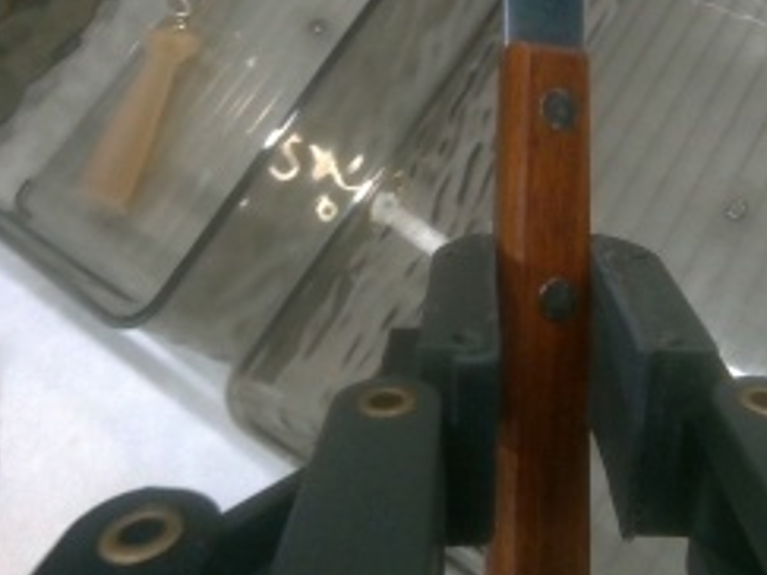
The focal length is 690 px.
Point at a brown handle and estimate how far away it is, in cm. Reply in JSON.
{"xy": [115, 169], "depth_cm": 26.2}
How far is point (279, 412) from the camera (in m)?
0.231
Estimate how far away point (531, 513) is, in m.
0.083
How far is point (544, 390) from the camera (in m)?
0.084
